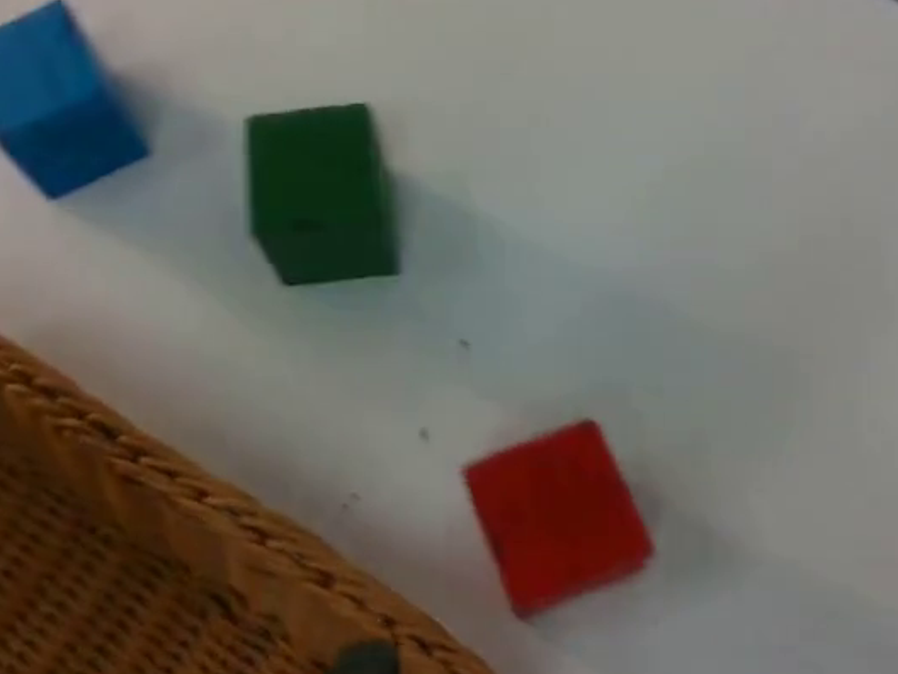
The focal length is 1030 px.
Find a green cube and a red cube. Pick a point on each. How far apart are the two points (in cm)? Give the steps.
Green cube: at (318, 179), depth ≈ 38.2 cm
Red cube: at (556, 511), depth ≈ 33.6 cm
Gap across the image ≈ 14.5 cm
Depth gap = 38.2 - 33.6 = 4.6 cm
Distance = √(gap across the image² + depth gap²) = √(14.5² + 4.6²) = 15.2 cm
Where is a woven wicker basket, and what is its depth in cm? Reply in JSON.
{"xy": [123, 628], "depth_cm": 37.9}
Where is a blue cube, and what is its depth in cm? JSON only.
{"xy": [46, 97], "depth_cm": 40.3}
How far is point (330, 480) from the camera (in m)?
0.397
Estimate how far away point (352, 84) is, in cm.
45.2
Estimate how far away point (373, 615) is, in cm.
31.6
